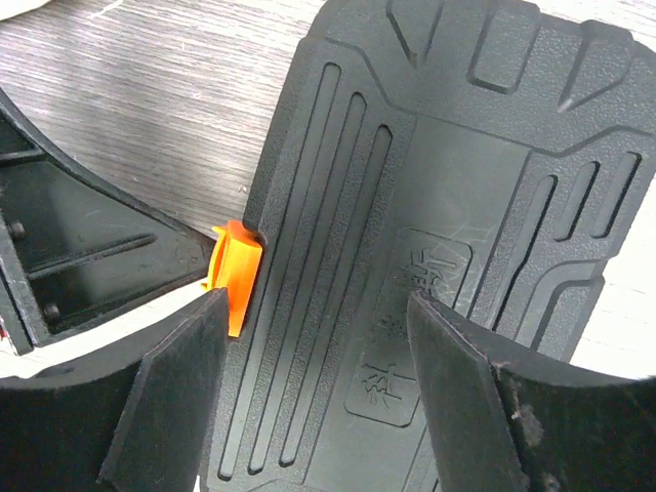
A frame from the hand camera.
The depth of the spot at pixel (62,182) is 0.141 meters.
The depth of the spot at pixel (469,448) is 0.089 meters.
The depth of the spot at pixel (199,58) is 0.205 meters.
The depth of the spot at pixel (54,327) is 0.136 meters.
